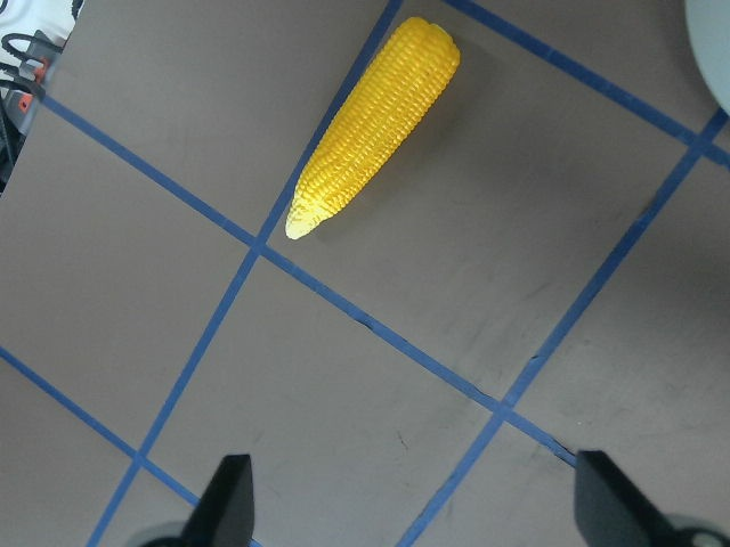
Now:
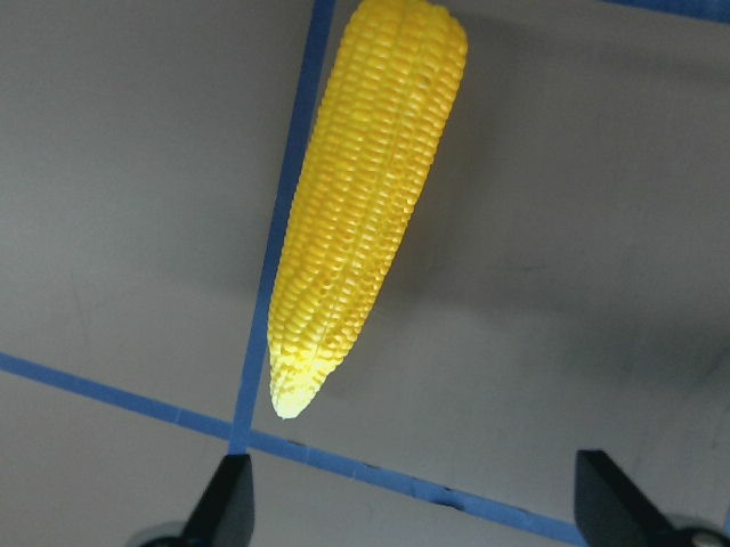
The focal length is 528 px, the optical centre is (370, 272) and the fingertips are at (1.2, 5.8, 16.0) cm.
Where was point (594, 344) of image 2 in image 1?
[477, 257]
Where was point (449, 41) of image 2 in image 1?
[447, 57]
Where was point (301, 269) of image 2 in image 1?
[327, 153]
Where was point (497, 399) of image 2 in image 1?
[412, 272]
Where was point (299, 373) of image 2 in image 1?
[306, 212]
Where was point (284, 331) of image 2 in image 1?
[306, 184]
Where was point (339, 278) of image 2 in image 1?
[346, 165]
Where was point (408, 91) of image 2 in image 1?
[415, 76]
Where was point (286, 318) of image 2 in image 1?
[310, 178]
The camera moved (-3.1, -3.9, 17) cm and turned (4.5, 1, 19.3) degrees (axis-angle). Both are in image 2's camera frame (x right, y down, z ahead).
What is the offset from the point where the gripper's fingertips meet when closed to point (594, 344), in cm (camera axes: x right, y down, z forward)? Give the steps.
Same point in image 1: (477, 257)
Lens distortion: small
With the camera's turn undone = (477, 257) rotated by (-4.5, -1, -19.3) degrees = (463, 265)
Shift in x = 463 - 594 = -131 px
Pixels from centre = 463 - 370 = 93 px
Depth = (focal length * move right - pixels from centre * move ahead) / shift = (528 * (-3.1) - 93 * 17) / (-131) = (-1636.8 - 1581) / (-131) = -3217.8 / (-131) = 24.6 cm
Right of the camera = (x - centre x) * depth / focal length = (594 - 370) * 24.6 / 528 = 10.4 cm
Down from the camera = (y - centre y) * depth / focal length = (344 - 272) * 24.6 / 528 = 3.4 cm
From the fingertips = (right, down, depth) - fingertips = (10.4, 3.4, 24.6) - (1.2, 5.8, 16.0) = (9.2, -2.4, 8.6) cm
Between the fingers? no
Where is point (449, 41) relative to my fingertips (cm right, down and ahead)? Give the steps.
Same point in image 1: (447, 57)
Lens distortion: small
With the camera's turn undone = (447, 57) rotated by (-4.5, -1, -19.3) degrees = (369, 92)
Shift in x = 369 - 449 = -80 px
Pixels from centre = 369 - 370 = -1 px
Depth = (focal length * move right - pixels from centre * move ahead) / shift = (528 * (-3.1) - (-1) * 17) / (-80) = (-1636.8 - (-17)) / (-80) = -1619.8 / (-80) = 20.2 cm
Right of the camera = (x - centre x) * depth / focal length = (449 - 370) * 20.2 / 528 = 3.0 cm
Down from the camera = (y - centre y) * depth / focal length = (41 - 272) * 20.2 / 528 = -8.8 cm
From the fingertips = (right, down, depth) - fingertips = (3.0, -8.8, 20.2) - (1.2, 5.8, 16.0) = (1.8, -14.6, 4.2) cm
Between the fingers? no
